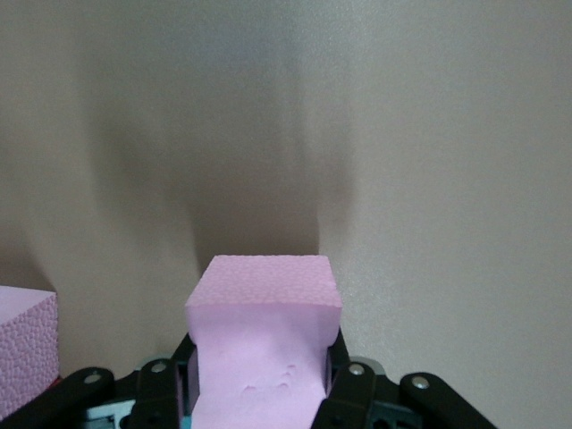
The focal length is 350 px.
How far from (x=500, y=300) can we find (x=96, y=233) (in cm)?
24.2

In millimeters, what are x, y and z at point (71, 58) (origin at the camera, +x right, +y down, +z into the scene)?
(-117, -86, 184)

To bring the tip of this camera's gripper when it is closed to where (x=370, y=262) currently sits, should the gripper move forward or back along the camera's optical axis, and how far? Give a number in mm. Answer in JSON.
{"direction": "forward", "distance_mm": 37}

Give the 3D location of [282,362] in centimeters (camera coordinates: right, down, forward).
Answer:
(-0.2, 5.7, 13.7)

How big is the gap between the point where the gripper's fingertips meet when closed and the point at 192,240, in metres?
0.077

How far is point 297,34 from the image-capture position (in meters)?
0.180

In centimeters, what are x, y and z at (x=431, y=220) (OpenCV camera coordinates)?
(8.1, 0.1, 19.6)

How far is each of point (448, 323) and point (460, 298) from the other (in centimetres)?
1.7

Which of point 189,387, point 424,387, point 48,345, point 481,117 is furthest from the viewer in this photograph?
point 48,345

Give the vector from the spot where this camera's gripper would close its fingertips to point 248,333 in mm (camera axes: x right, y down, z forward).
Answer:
(-5, -18, -31)

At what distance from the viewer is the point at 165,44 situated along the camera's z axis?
0.596 feet

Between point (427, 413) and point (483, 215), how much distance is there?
0.445ft

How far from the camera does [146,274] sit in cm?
20.6

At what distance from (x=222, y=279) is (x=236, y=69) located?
111 millimetres

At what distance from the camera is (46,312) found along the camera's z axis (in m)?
0.203

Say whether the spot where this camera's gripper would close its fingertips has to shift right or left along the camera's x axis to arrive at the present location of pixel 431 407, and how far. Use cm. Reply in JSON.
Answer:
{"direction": "right", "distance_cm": 5.0}

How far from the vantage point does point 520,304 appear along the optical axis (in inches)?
8.05

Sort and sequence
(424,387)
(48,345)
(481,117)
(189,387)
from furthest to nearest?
(48,345)
(481,117)
(189,387)
(424,387)

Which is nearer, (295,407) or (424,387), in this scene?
(424,387)

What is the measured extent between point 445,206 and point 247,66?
13.4cm

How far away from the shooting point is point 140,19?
18.0 cm

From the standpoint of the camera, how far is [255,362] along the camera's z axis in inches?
5.36

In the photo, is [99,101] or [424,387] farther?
[99,101]

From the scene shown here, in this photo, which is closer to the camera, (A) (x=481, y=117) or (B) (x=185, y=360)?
(B) (x=185, y=360)

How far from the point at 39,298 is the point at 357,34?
0.231 meters

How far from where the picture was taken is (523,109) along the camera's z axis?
7.25 inches

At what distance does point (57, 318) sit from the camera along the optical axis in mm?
213
